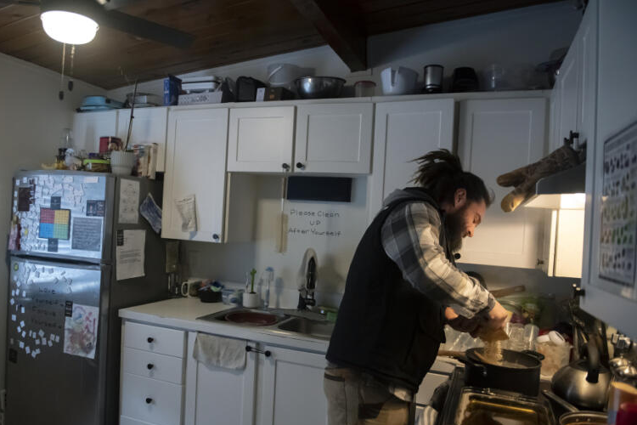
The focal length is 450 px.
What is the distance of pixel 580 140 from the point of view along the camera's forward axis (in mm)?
1338

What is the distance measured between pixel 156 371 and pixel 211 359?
1.27ft

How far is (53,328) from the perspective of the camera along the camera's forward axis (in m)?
2.68

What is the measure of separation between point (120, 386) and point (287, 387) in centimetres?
111

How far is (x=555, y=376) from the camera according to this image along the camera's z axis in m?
1.49

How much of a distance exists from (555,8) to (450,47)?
549 mm

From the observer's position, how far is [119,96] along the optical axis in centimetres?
345

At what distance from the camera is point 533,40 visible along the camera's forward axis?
7.86ft

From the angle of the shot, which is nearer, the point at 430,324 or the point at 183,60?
the point at 430,324

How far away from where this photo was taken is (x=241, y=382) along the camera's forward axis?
2.33 meters

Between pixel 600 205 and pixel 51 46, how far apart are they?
3053 mm

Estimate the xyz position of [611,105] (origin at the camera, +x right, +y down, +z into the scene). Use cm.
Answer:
(56, -20, 85)

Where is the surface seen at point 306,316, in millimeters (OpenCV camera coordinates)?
(-73, 620, 2660)

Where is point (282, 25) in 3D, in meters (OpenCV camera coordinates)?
(-0.21, -1.07, 2.55)

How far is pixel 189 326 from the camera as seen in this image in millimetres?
2431

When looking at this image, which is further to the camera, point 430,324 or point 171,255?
point 171,255

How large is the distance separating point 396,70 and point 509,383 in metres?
1.66

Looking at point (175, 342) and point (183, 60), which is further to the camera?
point (183, 60)

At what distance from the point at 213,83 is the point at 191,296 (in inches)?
56.6

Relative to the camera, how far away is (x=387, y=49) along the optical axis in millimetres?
2706

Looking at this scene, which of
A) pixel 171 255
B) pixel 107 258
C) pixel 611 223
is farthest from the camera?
pixel 171 255

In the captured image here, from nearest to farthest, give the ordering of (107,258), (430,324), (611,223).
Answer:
1. (611,223)
2. (430,324)
3. (107,258)

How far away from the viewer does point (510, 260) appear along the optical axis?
2.16 metres
